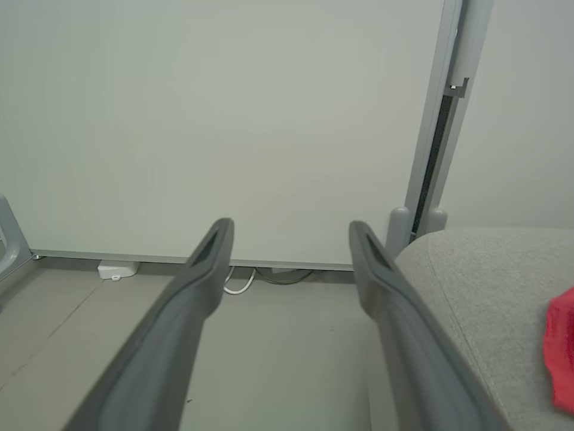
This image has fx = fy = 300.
For this image, is the camera closer to the grey seat at [510, 281] or not, when compared with the surface at [75, 388]? True or false?
true
For this image, is the camera closer to the surface at [514, 261] or not, when compared with the surface at [57, 305]? True or false?
true
For this image, is the camera closer to the surface at [67, 46] or not, when compared with the surface at [524, 321]? True or false?
false
For this image, is the camera closer to the surface at [544, 330] or not, when compared with the surface at [222, 39]? True or false?
true
